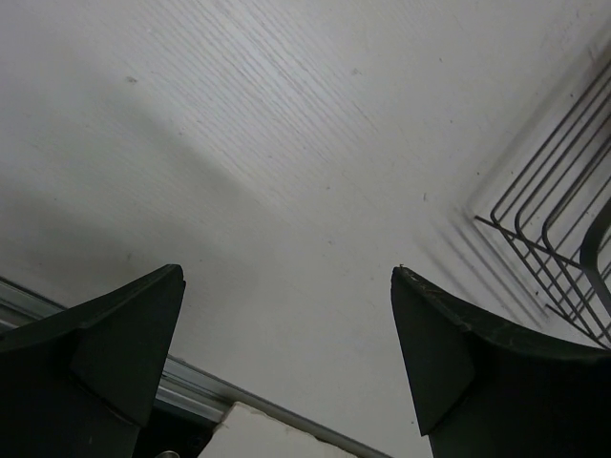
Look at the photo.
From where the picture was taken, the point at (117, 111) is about 21cm away.
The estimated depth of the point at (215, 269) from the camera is 26cm.
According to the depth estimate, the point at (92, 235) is 22cm from the camera.
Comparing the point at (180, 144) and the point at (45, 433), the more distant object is the point at (180, 144).
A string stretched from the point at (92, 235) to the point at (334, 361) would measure 21cm.
